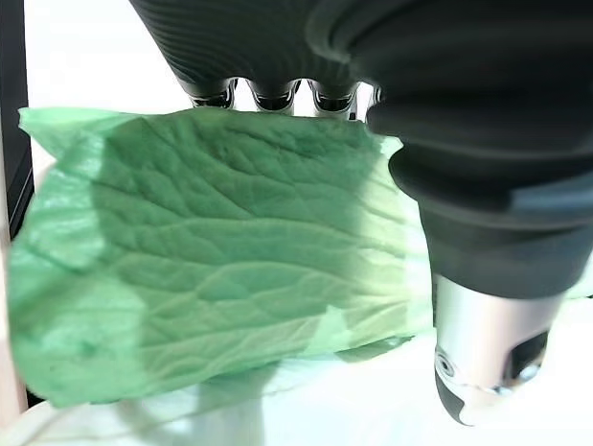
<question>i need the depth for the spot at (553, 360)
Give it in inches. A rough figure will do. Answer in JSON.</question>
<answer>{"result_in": 4}</answer>
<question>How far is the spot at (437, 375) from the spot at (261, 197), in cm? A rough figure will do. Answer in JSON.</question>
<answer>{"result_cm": 7}</answer>
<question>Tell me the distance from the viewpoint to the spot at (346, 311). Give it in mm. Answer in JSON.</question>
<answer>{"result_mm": 88}</answer>
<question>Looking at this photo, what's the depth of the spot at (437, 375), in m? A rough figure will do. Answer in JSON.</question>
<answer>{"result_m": 0.08}</answer>
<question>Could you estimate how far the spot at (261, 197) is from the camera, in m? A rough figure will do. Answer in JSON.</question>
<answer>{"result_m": 0.08}</answer>
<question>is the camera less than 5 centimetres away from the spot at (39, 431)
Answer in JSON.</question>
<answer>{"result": false}</answer>
